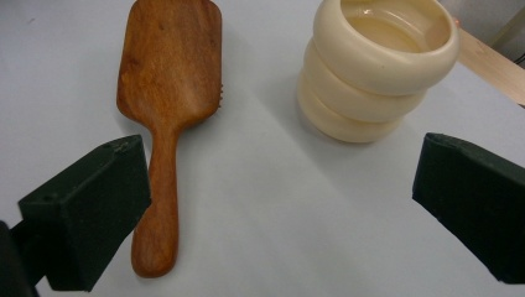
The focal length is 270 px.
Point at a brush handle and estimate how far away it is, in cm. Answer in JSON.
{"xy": [155, 235], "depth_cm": 17.5}
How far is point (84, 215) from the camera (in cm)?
6.1
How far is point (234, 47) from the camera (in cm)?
29.3
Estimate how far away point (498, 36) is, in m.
1.249
